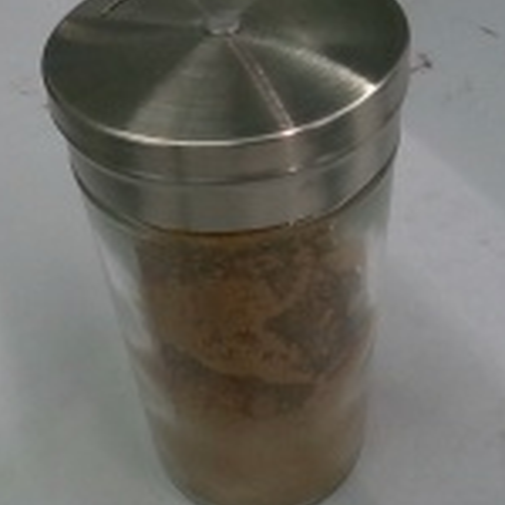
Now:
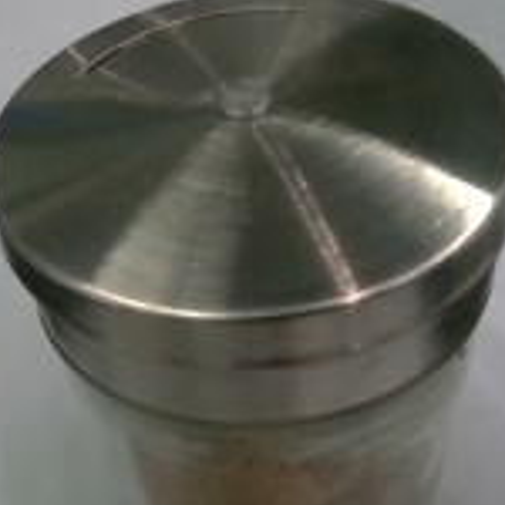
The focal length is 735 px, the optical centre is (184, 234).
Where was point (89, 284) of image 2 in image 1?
[123, 131]
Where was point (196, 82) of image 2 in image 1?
[190, 12]
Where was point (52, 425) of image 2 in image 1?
[62, 338]
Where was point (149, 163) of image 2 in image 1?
[157, 62]
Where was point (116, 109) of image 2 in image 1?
[132, 31]
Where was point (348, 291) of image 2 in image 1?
[287, 128]
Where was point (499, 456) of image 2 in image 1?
[435, 352]
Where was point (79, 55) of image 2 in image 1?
out of view
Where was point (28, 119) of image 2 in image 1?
[70, 38]
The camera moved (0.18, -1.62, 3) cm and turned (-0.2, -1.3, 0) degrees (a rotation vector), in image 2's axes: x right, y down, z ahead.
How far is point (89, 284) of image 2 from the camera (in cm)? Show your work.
Match in image 1: (123, 131)
Lens distortion: small
Corrected for the turn = (123, 131) rotated by (0.2, 1.3, 0) degrees = (140, 129)
Disparity in y = 129 - 284 = -155 px
Pixels from centre = 129 - 234 = -105 px
Depth = (focal length × move down - pixels from centre × move ahead) / disparity = (735 × (-1.62) - (-105) × 3) / (-155) = (-1190.7 - (-315)) / (-155) = -875.7 / (-155) = 5.6 cm
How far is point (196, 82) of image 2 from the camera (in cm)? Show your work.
Match in image 1: (190, 12)
Lens distortion: small
Corrected for the turn = (190, 12) rotated by (0.2, 1.3, 0) degrees = (207, 9)
Disparity in y = 9 - 82 = -73 px
Pixels from centre = 9 - 234 = -225 px
Depth = (focal length × move down - pixels from centre × move ahead) / disparity = (735 × (-1.62) - (-225) × 3) / (-73) = (-1190.7 - (-675)) / (-73) = -515.7 / (-73) = 7.1 cm
